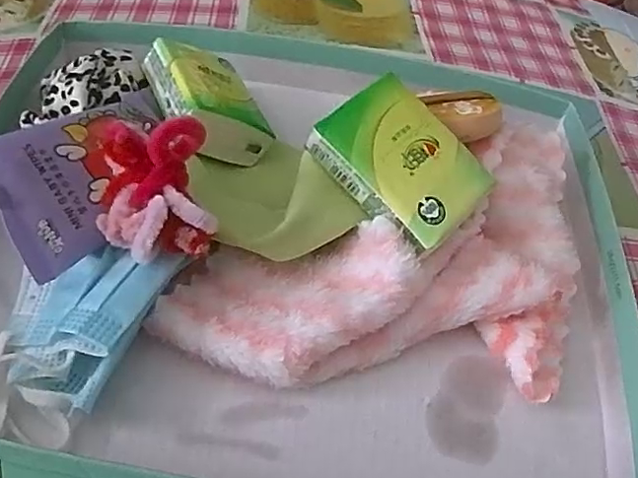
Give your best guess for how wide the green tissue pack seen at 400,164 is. 6.2 cm
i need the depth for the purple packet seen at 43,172 21.5 cm
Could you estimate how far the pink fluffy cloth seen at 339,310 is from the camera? 20.9 cm
